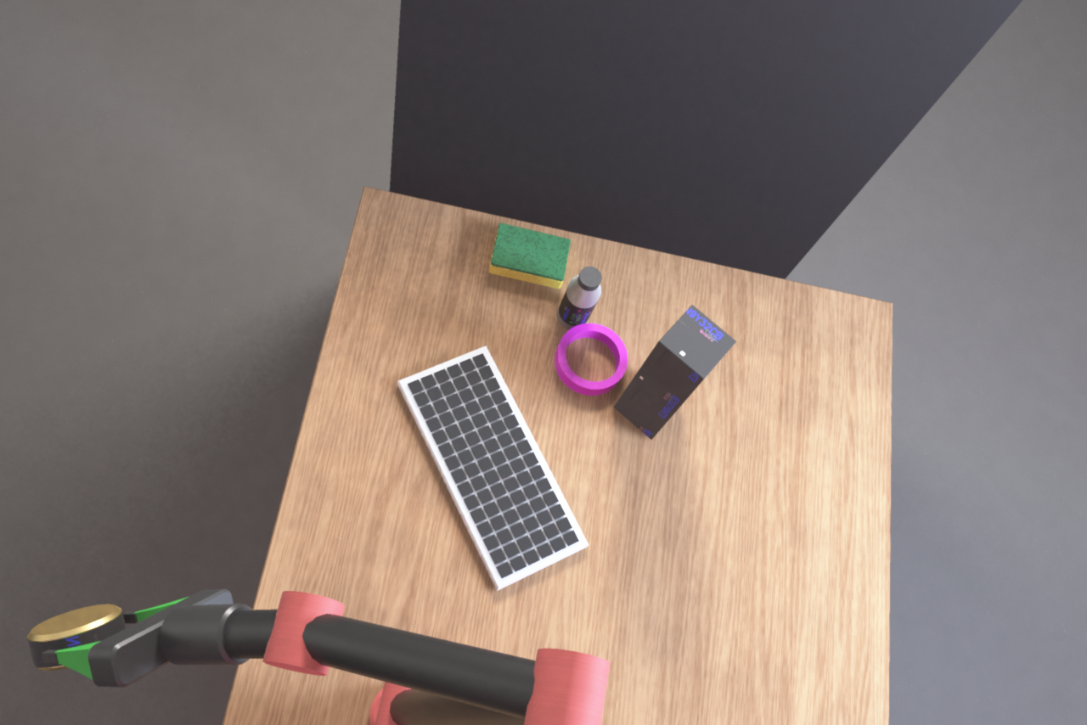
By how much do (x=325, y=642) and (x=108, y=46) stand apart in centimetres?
201.3

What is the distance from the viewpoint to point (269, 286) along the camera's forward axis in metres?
2.209

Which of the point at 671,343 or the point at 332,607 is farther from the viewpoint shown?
the point at 671,343

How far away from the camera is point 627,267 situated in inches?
57.97

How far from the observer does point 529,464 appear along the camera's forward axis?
1.314 meters

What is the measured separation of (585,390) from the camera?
1.369m

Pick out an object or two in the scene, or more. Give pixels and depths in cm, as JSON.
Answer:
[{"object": "bottle", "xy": [580, 298], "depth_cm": 133.5}]

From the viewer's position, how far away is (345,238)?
2.285 meters

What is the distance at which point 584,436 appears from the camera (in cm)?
136.1

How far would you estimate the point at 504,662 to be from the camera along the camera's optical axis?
741mm

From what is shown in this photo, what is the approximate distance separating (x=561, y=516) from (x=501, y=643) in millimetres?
174

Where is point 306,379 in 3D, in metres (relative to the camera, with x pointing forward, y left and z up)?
(2.143, 0.501, -0.037)

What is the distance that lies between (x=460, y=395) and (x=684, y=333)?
1.055ft

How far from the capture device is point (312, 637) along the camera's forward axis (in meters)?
0.827

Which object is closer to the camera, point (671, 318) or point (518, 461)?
point (518, 461)

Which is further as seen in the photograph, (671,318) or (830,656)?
(671,318)

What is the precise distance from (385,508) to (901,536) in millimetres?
1395

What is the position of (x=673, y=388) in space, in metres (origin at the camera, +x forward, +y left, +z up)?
(1.232, -0.159, -0.032)
